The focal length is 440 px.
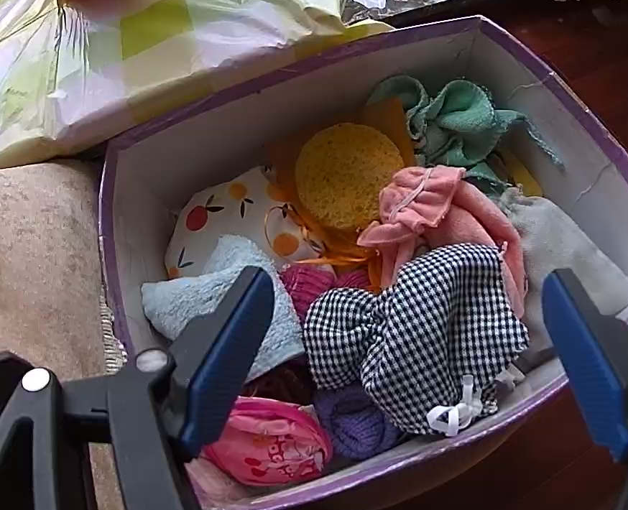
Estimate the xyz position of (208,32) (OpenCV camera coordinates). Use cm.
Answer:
(-7.8, -14.5, 27.0)

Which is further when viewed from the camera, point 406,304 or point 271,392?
point 271,392

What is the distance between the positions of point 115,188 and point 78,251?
69 millimetres

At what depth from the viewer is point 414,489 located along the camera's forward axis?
0.851 ft

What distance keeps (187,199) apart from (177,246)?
4.9cm

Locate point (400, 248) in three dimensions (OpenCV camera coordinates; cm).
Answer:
(5.1, -0.4, 26.1)

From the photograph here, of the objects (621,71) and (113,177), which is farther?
(621,71)

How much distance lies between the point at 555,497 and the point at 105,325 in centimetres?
80.5

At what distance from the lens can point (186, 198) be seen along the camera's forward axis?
35.2 cm

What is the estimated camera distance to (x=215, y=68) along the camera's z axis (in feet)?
0.843

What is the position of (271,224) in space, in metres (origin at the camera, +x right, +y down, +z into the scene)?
(-0.029, -0.021, 0.309)

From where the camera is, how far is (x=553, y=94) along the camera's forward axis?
0.871ft

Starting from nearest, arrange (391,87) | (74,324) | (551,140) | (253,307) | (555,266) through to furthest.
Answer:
(253,307) < (74,324) < (555,266) < (551,140) < (391,87)

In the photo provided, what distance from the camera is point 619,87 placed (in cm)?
95.6

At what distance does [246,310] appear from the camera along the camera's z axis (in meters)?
0.107

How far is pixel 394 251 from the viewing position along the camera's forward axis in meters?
0.265

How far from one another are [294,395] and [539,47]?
1.207 metres

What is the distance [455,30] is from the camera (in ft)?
0.961

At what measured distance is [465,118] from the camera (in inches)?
11.95

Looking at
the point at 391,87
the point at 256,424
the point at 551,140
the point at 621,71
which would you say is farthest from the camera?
the point at 621,71

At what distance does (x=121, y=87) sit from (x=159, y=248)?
4.86 inches

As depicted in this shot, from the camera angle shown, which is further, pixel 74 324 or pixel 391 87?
pixel 391 87

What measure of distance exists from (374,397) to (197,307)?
0.108 meters
